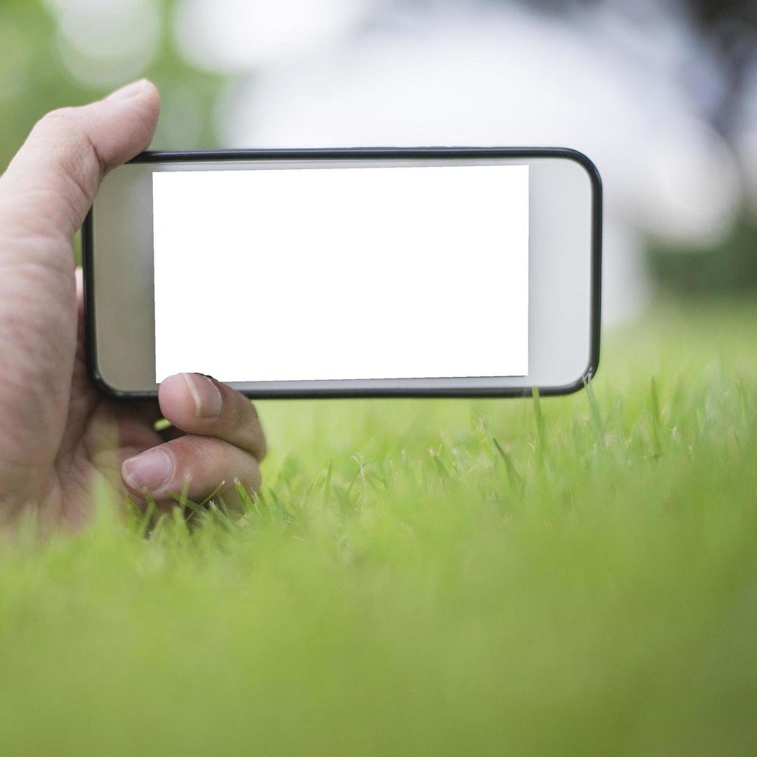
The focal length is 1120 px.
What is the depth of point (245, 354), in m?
0.30
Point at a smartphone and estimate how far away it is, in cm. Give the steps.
Pixel: (346, 270)
Opposite edges: (86, 275), (595, 270)
Size in pixels = √((595 - 86)² + (275 - 270)²) = 509 px
Physical size ≈ 13.7 cm
Depth = focal length × physical size / size in pixels = 1120 × 13.7 / 509 = 30.1 cm
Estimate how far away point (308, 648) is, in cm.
19.2
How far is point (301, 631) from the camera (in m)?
0.19
